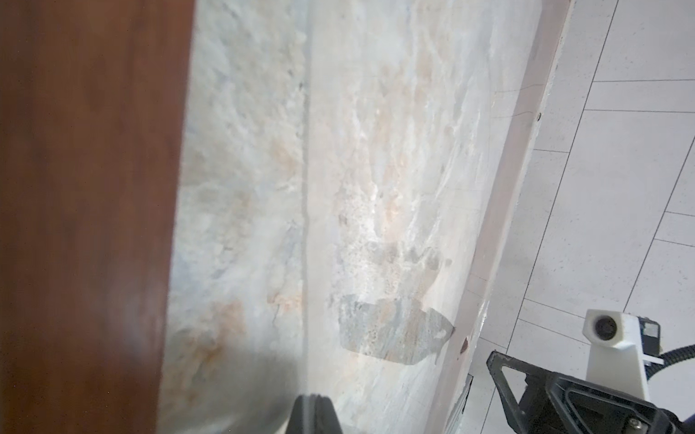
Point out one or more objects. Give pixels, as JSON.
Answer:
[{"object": "rail", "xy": [75, 181]}]

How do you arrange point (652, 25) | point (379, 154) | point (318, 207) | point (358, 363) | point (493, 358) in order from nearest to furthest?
point (318, 207)
point (379, 154)
point (358, 363)
point (493, 358)
point (652, 25)

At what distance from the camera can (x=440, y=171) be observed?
0.161 metres

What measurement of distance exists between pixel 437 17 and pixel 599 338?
35.9cm

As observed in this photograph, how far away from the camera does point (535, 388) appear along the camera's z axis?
0.325 metres

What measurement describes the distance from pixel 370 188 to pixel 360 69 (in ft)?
0.116

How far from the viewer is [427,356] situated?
236mm

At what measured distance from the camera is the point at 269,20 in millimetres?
57

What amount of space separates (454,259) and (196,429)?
0.682 ft

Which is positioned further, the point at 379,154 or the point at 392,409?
the point at 392,409

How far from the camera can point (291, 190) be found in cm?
7.2

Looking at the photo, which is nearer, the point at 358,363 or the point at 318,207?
the point at 318,207

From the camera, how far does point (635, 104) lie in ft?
1.640

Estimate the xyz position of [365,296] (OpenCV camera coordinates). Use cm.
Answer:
(0.6, 3.0, 12.1)

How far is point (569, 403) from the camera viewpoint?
0.273 metres

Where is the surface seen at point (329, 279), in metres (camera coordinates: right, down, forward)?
(-0.006, 0.019, 0.096)

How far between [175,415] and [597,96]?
0.648m

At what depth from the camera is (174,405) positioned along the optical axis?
0.054 metres
